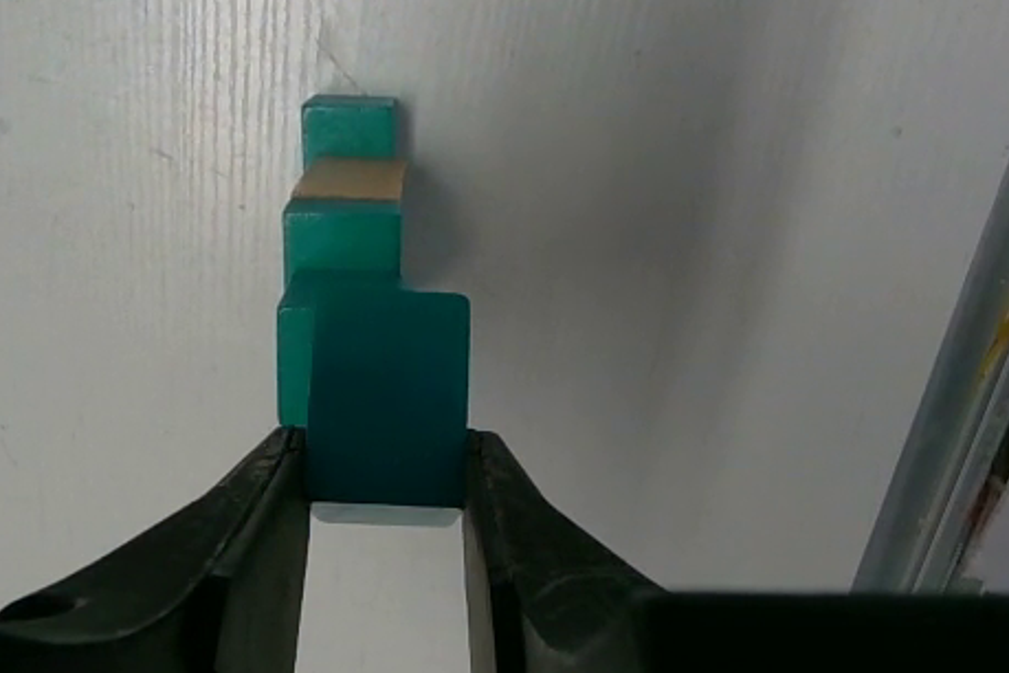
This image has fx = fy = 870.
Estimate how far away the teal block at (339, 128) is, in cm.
23.6
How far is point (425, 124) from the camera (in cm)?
25.7
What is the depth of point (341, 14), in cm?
24.6
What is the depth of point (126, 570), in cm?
8.5
